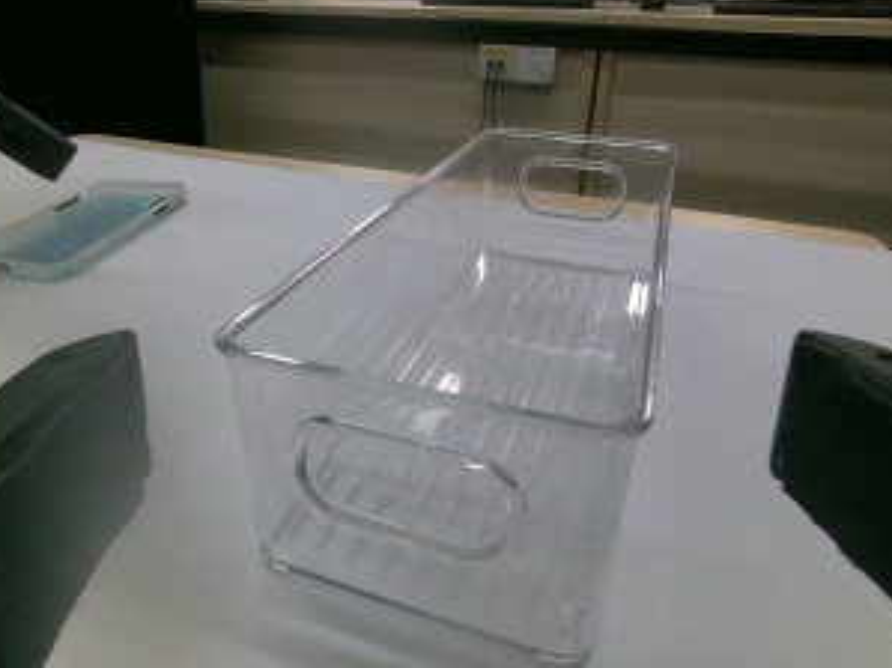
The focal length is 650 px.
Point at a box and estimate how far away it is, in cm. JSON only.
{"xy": [446, 359], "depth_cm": 28.3}
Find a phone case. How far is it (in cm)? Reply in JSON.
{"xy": [49, 243], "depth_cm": 40.0}
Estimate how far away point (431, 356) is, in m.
0.28
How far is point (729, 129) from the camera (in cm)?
139.7
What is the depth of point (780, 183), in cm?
140.9
